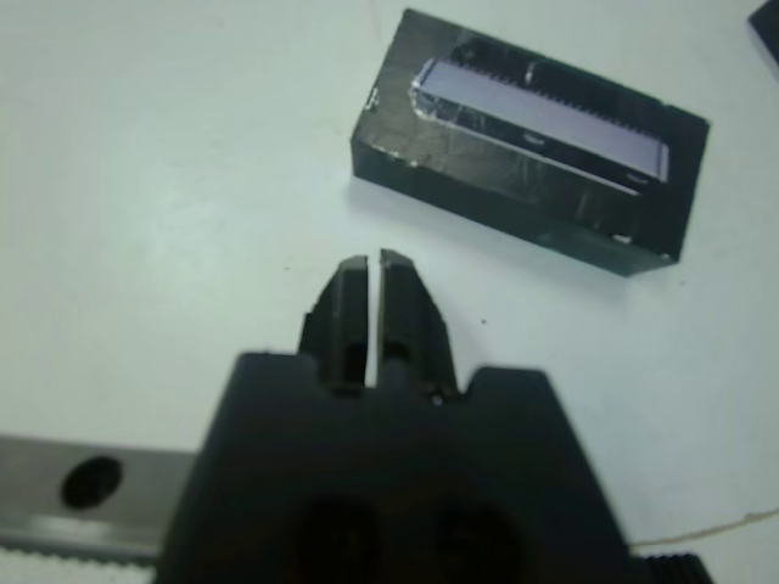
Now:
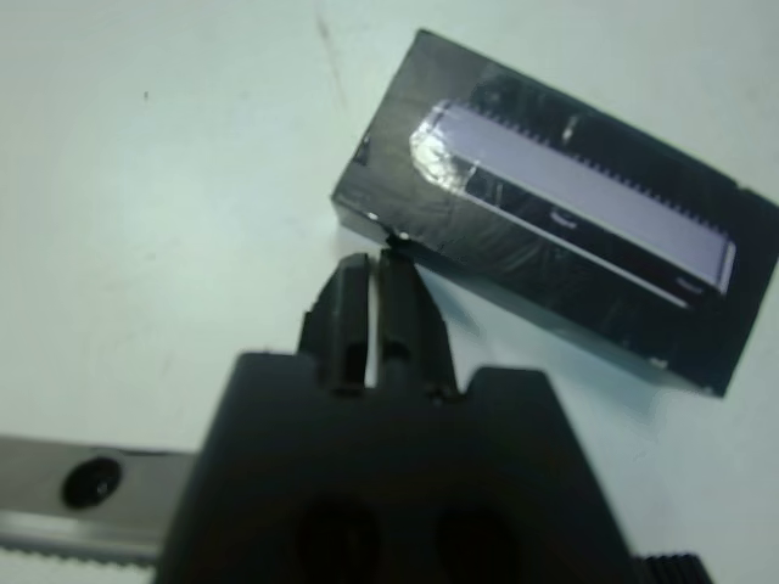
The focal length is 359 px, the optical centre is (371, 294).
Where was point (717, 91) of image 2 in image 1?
[686, 67]
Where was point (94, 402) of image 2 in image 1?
[162, 273]
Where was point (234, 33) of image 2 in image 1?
out of view
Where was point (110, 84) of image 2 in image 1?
[198, 23]
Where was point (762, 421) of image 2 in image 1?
[724, 325]
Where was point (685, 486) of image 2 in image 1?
[658, 371]
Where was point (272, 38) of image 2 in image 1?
out of view
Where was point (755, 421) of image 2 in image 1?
[717, 324]
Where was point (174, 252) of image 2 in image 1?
[242, 156]
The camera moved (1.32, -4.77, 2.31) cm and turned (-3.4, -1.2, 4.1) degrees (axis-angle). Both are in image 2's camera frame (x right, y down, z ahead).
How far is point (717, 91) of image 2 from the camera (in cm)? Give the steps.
In image 1: (686, 67)
Lens distortion: too large to triangulate
Estimated depth ≈ 12.1 cm
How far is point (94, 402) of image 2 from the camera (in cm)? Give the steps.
In image 1: (162, 273)
Lens distortion: small
Corrected for the turn = (162, 273) rotated by (3.4, 1.2, -4.1) degrees = (169, 267)
Parallax in y = 267 − 402 = -135 px
Pixels from centre = 267 − 294 = -27 px
Depth = (focal length × move down − pixels from centre × move ahead) / parallax = (359 × (-4.77) − (-27) × 2.31) / (-135) = (-1712.43 − (-62.37)) / (-135) = -1650.06 / (-135) = 12.2 cm
